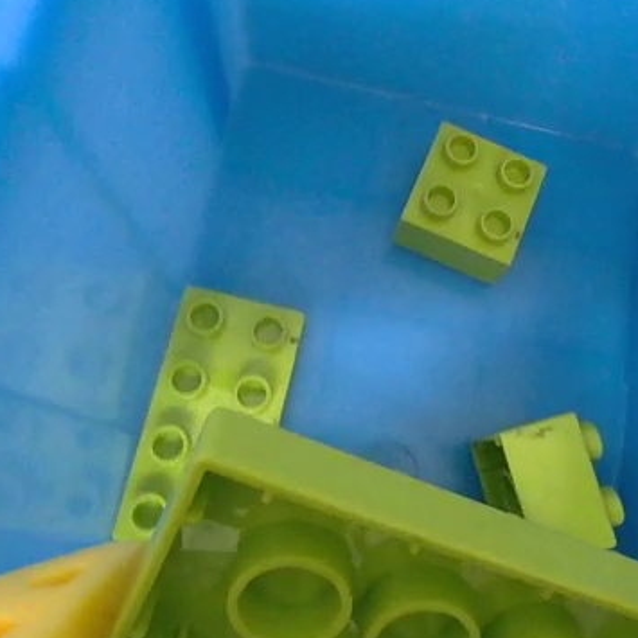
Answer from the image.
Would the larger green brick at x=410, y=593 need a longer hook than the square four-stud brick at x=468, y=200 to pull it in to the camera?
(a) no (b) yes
(a) no
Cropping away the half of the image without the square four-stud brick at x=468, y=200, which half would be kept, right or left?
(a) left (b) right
(b) right
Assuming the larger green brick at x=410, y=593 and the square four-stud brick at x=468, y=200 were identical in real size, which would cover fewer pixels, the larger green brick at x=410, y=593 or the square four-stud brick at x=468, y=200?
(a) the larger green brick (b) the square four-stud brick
(b) the square four-stud brick
